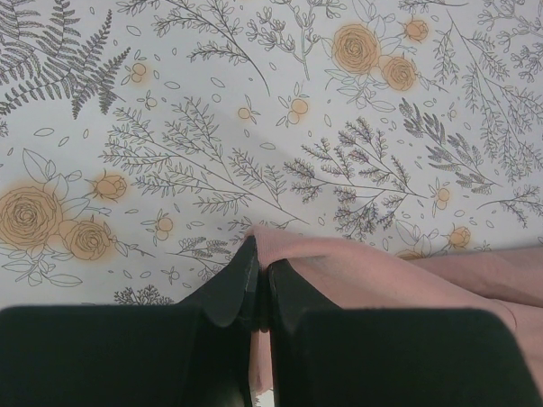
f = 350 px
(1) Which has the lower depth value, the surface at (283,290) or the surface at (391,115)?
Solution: The surface at (283,290)
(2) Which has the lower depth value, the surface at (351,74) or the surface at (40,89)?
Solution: The surface at (40,89)
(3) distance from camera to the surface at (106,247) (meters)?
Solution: 0.239 meters
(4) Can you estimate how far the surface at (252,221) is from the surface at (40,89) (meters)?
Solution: 0.169 meters
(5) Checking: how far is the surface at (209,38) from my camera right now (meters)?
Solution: 0.252 meters
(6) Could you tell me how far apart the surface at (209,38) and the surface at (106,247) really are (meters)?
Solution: 0.164 meters
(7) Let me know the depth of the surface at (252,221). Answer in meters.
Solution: 0.258 meters
